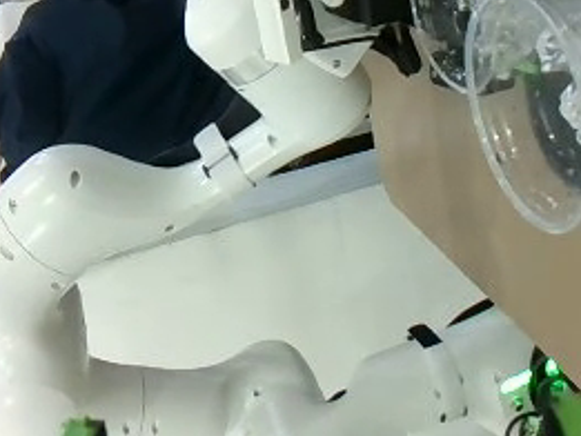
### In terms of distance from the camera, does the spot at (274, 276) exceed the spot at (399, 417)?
Yes

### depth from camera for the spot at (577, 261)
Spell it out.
Fifty-eight centimetres

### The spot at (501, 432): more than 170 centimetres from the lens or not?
No

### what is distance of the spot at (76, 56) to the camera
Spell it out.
One hundred thirty-two centimetres

